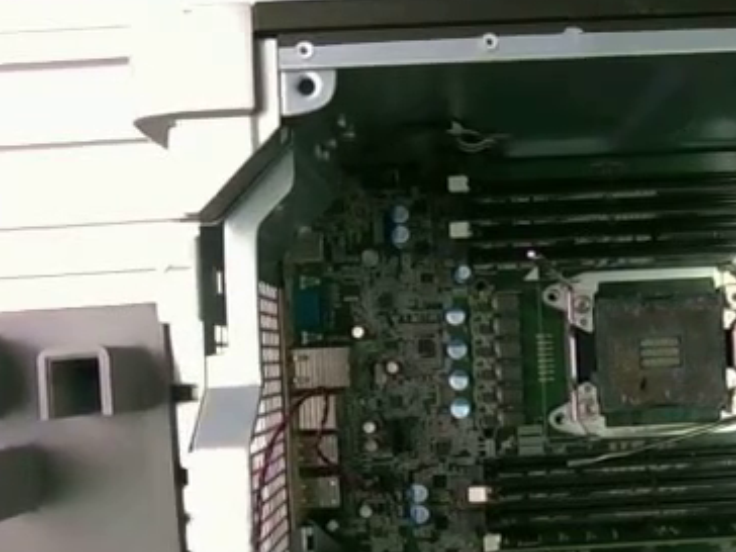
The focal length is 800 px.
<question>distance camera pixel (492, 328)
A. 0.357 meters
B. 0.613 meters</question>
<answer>A</answer>
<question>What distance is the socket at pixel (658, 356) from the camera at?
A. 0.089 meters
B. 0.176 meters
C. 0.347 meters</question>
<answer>C</answer>
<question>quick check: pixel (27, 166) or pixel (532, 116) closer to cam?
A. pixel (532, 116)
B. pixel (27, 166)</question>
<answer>A</answer>
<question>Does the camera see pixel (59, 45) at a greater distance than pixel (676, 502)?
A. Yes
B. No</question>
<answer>A</answer>
